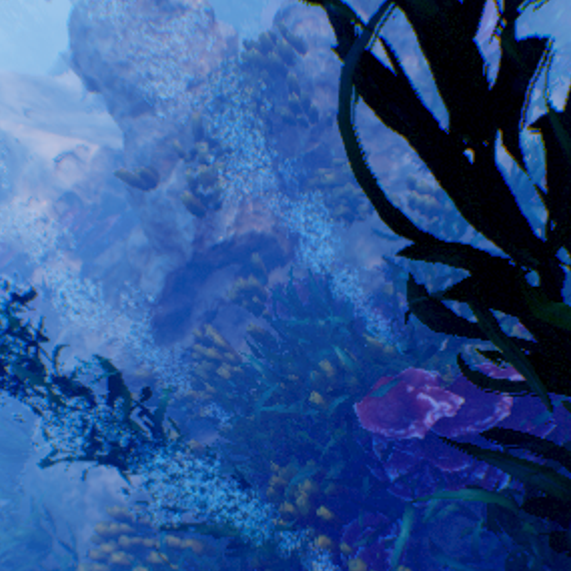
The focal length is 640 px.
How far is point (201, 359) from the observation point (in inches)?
366

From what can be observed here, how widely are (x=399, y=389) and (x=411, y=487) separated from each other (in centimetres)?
101

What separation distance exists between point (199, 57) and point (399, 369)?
584cm

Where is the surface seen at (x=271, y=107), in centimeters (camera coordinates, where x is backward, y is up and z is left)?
(-971, 243, 20)

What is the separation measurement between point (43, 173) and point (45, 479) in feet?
22.3

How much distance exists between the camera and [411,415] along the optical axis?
6.02 meters

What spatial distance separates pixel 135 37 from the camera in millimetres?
10106

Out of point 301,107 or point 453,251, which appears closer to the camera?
point 453,251

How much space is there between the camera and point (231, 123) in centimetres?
1003

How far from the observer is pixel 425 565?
6.27m

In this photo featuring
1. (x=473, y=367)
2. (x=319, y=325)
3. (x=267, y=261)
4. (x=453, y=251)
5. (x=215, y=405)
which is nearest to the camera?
(x=453, y=251)

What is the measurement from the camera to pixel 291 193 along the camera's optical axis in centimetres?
1038

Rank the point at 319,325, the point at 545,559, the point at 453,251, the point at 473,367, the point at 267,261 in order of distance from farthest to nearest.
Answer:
the point at 267,261
the point at 319,325
the point at 473,367
the point at 545,559
the point at 453,251

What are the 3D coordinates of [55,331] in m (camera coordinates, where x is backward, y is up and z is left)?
(-12.88, -0.99, 4.61)

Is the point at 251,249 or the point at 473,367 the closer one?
the point at 473,367

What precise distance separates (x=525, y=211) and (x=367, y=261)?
2215 millimetres

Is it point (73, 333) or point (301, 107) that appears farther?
point (73, 333)

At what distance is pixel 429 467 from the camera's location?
6.39 metres

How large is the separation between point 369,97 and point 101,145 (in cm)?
1390

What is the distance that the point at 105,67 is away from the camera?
33.3 feet

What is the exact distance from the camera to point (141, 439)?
4.88 m

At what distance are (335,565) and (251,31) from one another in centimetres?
1732

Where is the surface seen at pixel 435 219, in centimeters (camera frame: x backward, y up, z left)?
(-926, 85, -210)
